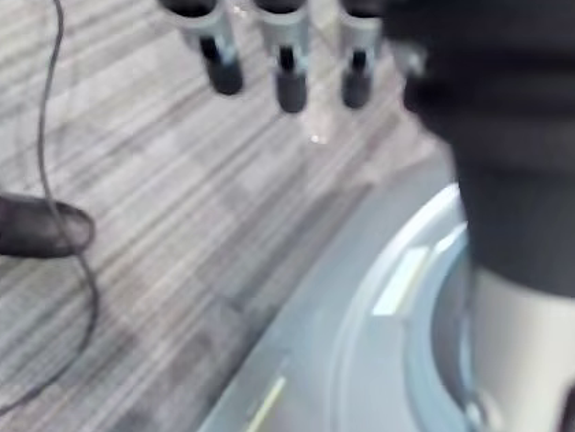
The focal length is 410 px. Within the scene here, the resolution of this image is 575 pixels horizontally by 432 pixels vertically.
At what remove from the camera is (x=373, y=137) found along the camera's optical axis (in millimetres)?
790

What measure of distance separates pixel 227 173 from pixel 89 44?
248 mm

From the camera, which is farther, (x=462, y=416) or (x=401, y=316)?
(x=401, y=316)

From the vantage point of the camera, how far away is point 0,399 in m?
0.459

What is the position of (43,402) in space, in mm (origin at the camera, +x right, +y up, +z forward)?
(-261, -199, 474)

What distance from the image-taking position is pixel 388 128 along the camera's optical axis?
816 mm

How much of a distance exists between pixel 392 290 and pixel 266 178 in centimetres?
29.7

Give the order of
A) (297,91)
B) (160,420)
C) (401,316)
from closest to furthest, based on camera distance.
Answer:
(297,91)
(401,316)
(160,420)

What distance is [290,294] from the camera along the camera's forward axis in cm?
63.4

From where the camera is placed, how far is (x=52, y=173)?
51.9cm

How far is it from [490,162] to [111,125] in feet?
1.886

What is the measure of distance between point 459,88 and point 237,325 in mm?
561

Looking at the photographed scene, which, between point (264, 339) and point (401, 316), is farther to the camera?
point (264, 339)

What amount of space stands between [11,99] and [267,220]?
35.4cm

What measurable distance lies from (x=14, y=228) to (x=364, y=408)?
398 millimetres

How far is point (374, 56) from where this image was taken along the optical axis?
0.148m

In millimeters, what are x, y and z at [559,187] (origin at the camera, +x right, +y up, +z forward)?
(39, 4, 56)

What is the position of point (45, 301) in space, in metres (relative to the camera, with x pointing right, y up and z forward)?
(-0.272, -0.094, 0.494)

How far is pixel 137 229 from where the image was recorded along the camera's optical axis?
1.806ft

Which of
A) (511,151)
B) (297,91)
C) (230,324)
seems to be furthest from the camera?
(230,324)

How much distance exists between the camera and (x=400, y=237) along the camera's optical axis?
1.613 ft

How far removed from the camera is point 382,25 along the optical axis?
6.8 cm

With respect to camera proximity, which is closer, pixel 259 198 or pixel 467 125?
pixel 467 125
